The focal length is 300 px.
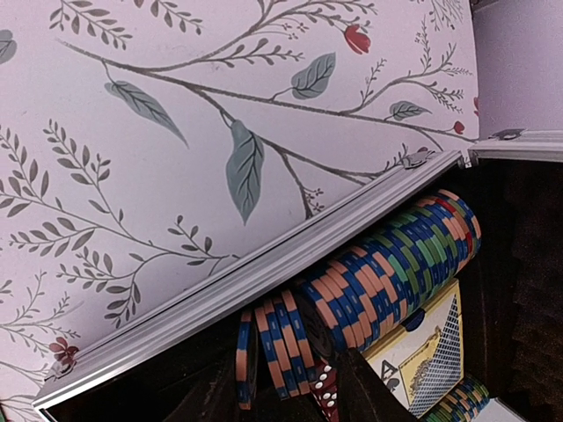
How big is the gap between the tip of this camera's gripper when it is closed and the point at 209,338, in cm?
3.6

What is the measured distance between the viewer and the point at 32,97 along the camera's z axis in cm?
8.5

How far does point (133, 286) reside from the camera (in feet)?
0.351

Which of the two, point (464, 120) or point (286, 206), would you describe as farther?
point (464, 120)

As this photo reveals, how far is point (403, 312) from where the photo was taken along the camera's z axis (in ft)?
0.322

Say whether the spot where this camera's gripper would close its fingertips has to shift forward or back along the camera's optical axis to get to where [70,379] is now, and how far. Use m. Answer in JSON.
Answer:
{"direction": "back", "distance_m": 0.019}

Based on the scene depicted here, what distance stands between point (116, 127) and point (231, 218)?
58 mm

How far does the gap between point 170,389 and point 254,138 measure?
0.374 feet

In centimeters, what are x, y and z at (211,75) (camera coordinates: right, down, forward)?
(-2.9, -5.4, 11.0)

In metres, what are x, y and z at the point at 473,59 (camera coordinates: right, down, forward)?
(0.135, -0.106, 0.164)

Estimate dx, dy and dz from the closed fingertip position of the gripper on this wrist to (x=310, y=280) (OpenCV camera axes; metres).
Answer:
(0.008, -0.028, 0.009)

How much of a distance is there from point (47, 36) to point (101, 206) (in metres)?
0.078

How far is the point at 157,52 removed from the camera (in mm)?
101

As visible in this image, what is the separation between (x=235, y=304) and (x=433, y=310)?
0.093 m

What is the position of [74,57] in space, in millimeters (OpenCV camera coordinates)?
(-84, -61, 89)

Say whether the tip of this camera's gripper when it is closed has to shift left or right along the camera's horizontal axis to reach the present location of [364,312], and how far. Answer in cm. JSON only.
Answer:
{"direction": "right", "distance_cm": 2.6}

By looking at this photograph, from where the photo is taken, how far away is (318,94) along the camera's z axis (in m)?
0.126

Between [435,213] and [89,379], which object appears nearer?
[89,379]

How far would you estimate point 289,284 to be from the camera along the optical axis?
102 mm

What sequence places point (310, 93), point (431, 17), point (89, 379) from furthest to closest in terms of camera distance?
1. point (431, 17)
2. point (310, 93)
3. point (89, 379)

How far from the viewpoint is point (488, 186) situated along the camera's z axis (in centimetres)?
11.4

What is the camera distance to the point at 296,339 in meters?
0.089

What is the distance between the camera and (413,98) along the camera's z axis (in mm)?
146

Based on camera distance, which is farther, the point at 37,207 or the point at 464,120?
the point at 464,120

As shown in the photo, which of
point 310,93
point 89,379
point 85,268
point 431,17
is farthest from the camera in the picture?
point 431,17

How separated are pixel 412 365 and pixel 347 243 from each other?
0.248 feet

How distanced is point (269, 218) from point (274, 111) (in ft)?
0.147
